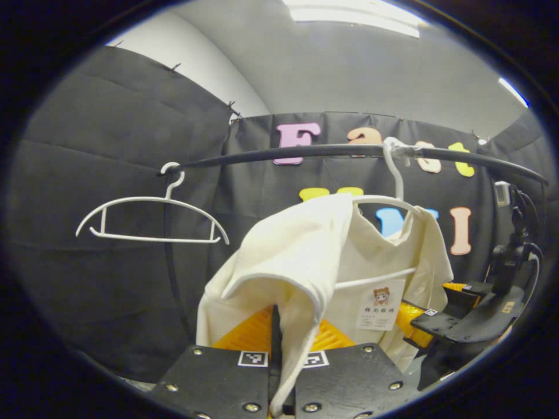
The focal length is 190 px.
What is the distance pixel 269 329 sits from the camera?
9.4 centimetres

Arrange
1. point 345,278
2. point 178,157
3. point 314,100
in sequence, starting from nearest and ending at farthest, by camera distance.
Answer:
point 345,278
point 178,157
point 314,100

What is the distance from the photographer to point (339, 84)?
181.4 cm

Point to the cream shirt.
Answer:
(317, 262)

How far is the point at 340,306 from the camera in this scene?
6.93 inches

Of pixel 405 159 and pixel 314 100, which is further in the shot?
pixel 314 100

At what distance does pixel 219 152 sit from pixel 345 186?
88.9cm

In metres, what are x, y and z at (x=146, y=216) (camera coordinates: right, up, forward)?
(-0.621, -0.034, 0.707)

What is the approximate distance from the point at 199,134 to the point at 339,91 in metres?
2.024

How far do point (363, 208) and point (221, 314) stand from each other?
835 mm

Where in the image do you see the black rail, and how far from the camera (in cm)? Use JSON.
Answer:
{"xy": [352, 151], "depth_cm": 22.2}

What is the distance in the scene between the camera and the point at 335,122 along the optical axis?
1054mm

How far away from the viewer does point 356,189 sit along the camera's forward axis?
0.853m

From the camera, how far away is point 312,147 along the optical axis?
239mm

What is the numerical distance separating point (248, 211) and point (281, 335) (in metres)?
0.913

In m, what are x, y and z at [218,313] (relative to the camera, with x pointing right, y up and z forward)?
(-0.049, -0.094, 0.121)

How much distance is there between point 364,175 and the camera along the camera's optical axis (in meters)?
0.890

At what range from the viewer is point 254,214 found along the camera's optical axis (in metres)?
0.972

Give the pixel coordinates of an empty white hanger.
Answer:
(151, 218)

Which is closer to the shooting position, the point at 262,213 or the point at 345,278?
the point at 345,278
